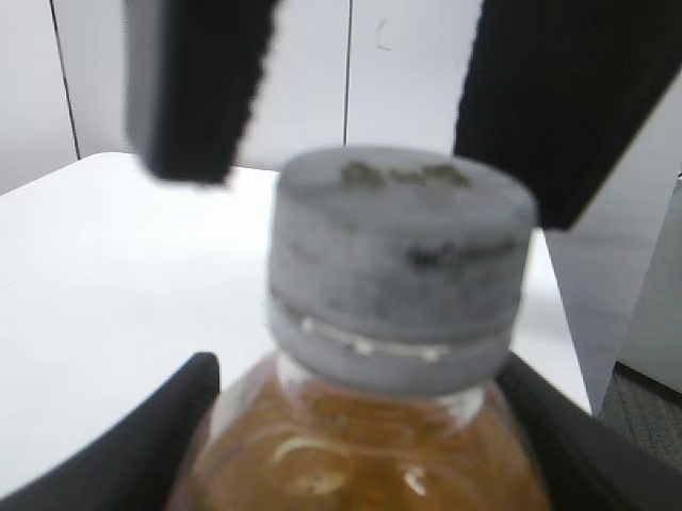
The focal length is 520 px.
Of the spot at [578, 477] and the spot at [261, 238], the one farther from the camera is the spot at [261, 238].
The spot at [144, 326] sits 35 cm from the camera.
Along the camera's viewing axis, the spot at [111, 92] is 65 cm out.
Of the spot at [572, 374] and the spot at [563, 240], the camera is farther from the spot at [563, 240].
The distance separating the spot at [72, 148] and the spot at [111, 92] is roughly 11 cm.
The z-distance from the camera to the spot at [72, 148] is 70 cm.
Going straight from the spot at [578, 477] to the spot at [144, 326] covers 32 cm.
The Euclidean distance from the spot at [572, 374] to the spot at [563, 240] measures 31 cm.
